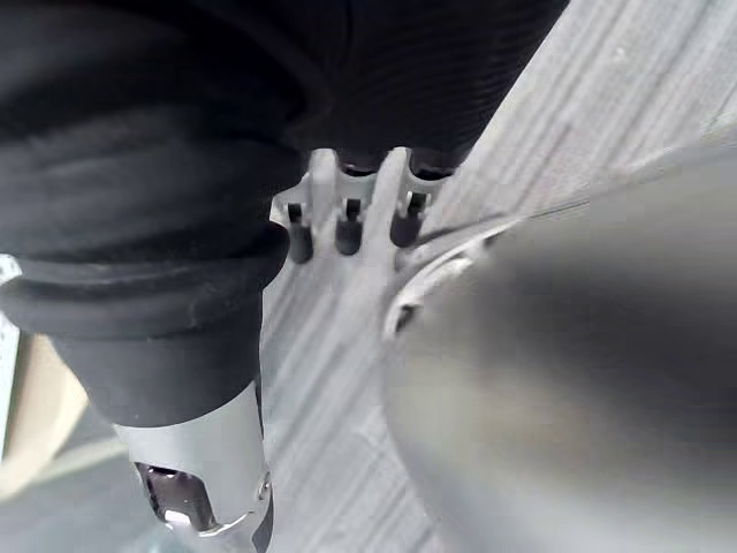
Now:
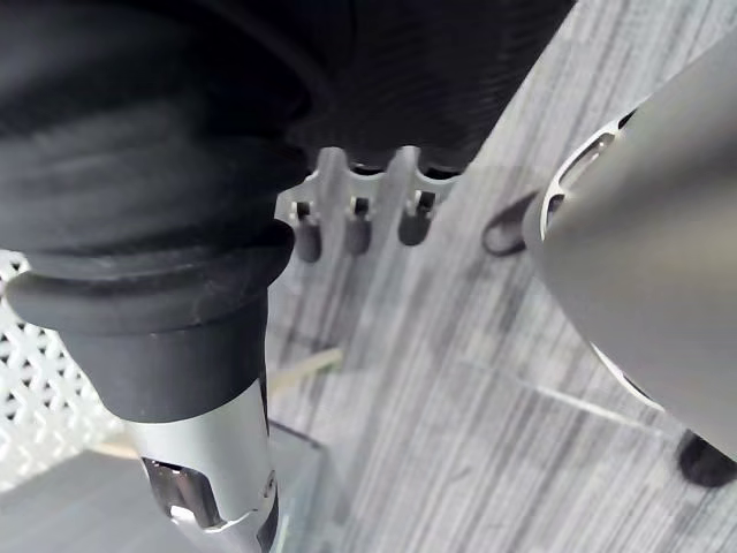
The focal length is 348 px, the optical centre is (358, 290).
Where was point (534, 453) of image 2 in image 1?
[400, 534]
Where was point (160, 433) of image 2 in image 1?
on the gripper
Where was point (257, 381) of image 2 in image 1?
on the gripper
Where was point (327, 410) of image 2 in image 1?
hidden
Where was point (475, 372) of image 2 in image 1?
[366, 446]
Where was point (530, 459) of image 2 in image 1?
[395, 537]
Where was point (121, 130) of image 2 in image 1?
on the gripper
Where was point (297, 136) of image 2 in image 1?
on the gripper
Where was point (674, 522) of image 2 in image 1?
out of view
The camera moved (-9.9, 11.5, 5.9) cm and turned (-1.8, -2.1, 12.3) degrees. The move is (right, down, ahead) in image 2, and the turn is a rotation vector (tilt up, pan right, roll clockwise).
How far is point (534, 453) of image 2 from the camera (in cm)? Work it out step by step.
In image 1: (400, 534)
Lens distortion: small
Without the rotation = (400, 534) rotated by (1.8, 2.1, -12.3) degrees = (461, 504)
Shift in x = 461 - 534 = -73 px
Pixels from centre = 461 - 358 = 103 px
Depth = (focal length * move right - pixels from centre * move ahead) / shift = (348 * (-9.9) - 103 * 5.9) / (-73) = (-3445.2 - 607.7) / (-73) = -4052.9 / (-73) = 55.5 cm
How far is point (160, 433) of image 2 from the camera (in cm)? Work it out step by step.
In image 1: it moves with the camera, so can't triangulate
Depth by eye ~ 7.0 cm
